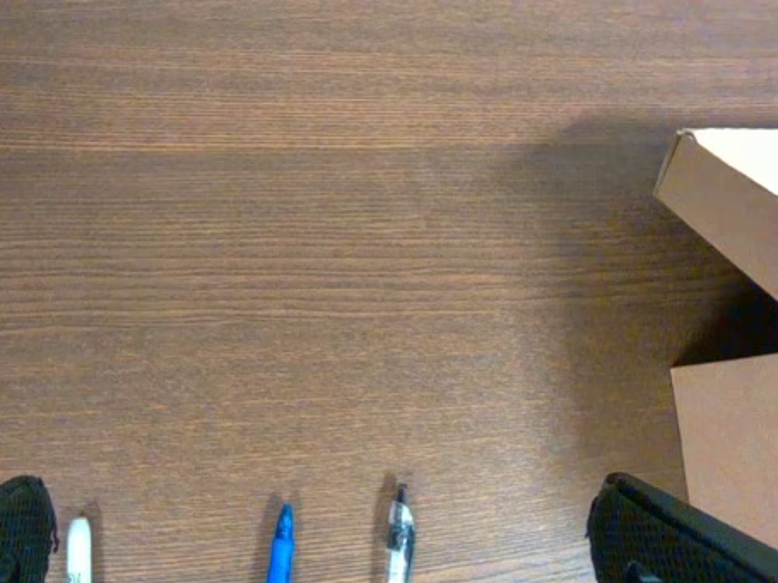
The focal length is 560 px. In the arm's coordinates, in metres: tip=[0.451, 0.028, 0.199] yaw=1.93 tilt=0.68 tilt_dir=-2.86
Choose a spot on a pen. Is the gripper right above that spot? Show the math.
Pen: pixel (400, 535)
Where the gripper would land: (304, 457)
Offset right in the picture: about 0.050 m
Offset up in the picture: about -0.039 m
Picture right, in the arm's axes = (cos(yaw), sin(yaw)) = (cos(1.93), sin(1.93)) = (-0.352, 0.936)
Picture up, in the arm's axes = (-sin(yaw), cos(yaw)) = (-0.936, -0.352)
Move = offset right * picture right + offset up * picture up = 0.050 * (-0.352, 0.936) + (-0.039) * (-0.936, -0.352) = (0.019, 0.061) m
Goal = tip + move = (0.451, 0.028) + (0.019, 0.061) = (0.470, 0.089) m
Length of the move = sqrt(0.019^2 + 0.061^2) = 0.064 m
Lined up (within 0.02 m)? 0.064 >= 0.02, so no
